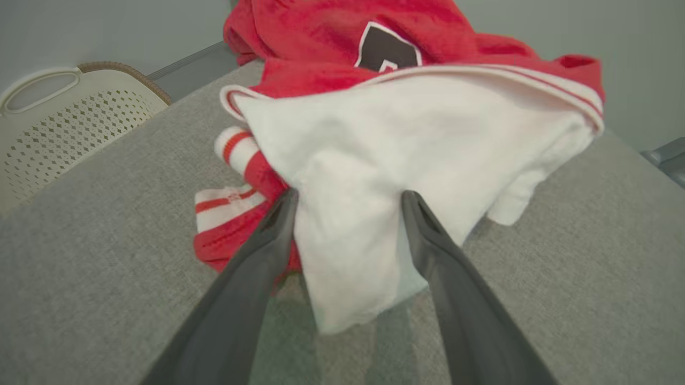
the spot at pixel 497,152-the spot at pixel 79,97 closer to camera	spot at pixel 497,152
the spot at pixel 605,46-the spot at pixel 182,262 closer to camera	spot at pixel 182,262
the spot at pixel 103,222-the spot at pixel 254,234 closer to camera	spot at pixel 254,234
